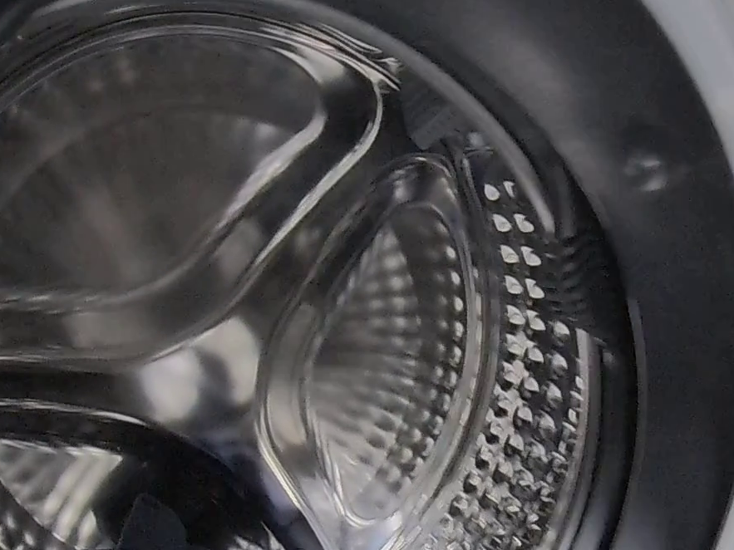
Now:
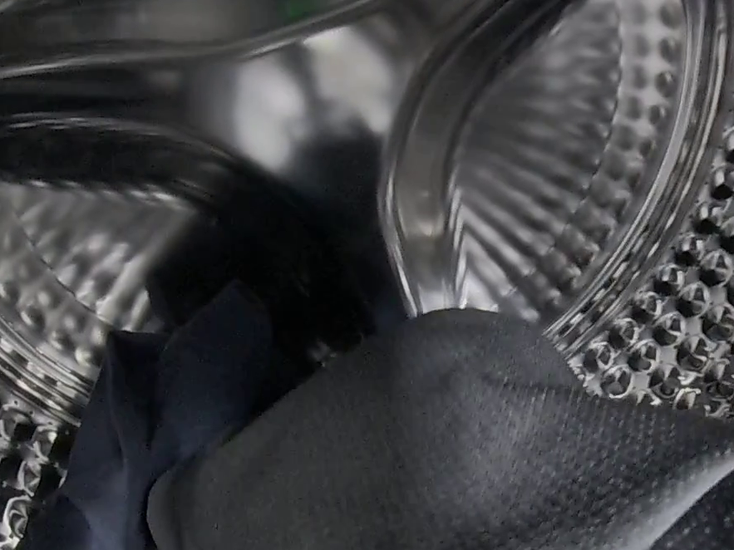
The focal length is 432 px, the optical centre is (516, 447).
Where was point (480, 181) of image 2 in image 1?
[329, 395]
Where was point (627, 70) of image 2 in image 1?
[423, 282]
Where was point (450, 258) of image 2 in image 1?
[317, 458]
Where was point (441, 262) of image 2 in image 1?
[311, 463]
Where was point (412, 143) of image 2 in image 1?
[274, 391]
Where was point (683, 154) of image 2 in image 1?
[480, 333]
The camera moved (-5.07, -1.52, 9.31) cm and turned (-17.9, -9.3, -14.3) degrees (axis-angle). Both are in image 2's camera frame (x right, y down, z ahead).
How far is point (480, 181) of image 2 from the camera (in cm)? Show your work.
Match in image 1: (329, 395)
Lens distortion: too large to triangulate
Depth by eye ≈ 22.3 cm
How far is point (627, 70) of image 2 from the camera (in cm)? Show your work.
Match in image 1: (423, 282)
Lens distortion: too large to triangulate
Depth by eye ≈ 22.0 cm
